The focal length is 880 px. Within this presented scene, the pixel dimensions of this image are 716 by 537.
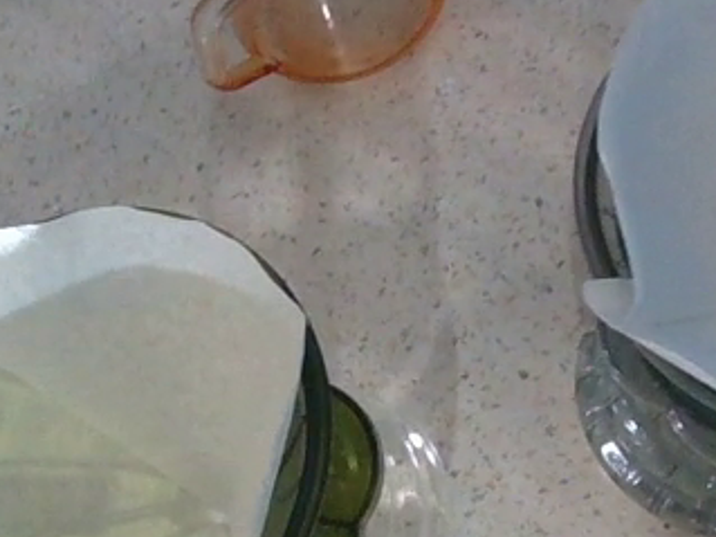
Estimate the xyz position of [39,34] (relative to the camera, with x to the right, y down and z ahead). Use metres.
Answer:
(-0.160, -0.119, 0.468)

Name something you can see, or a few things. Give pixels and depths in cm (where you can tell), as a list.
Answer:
- coffee filter (66, 394): 20.5 cm
- olive dripper (322, 493)
- grey dripper (692, 446)

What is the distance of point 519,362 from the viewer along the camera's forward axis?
341 mm

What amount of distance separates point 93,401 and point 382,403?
0.162 m

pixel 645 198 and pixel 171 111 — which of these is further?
pixel 171 111

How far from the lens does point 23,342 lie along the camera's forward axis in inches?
7.79

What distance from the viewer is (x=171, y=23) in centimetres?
45.0

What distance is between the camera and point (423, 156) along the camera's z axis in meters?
0.387

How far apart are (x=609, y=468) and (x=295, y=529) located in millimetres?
167

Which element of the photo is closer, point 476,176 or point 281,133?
point 476,176

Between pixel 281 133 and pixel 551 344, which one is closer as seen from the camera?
pixel 551 344

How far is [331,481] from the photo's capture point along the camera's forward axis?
0.231 meters

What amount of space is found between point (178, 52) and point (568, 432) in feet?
0.860

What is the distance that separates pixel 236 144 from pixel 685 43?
0.269 m

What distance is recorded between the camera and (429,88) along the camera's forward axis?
39.9 centimetres

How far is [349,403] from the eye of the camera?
24.7 cm

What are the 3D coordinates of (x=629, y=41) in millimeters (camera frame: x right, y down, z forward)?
(54, -45, 170)

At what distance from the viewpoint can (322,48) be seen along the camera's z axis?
0.377 meters
